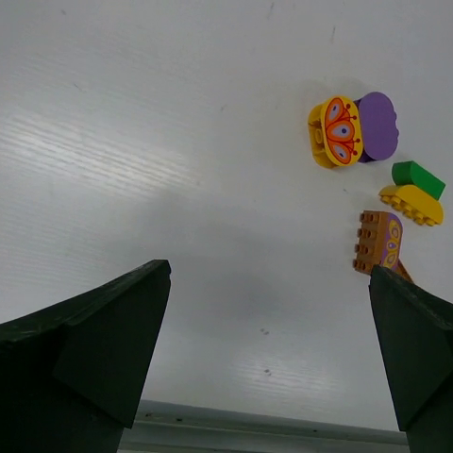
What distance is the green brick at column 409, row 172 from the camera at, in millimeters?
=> 361 millimeters.
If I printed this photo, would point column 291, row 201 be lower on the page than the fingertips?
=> No.
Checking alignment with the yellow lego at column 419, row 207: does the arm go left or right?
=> Right.
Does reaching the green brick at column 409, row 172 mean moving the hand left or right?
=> Right.
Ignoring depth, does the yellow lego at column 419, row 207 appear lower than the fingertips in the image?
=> No.
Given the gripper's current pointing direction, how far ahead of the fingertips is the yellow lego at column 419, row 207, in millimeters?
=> 169 millimeters.
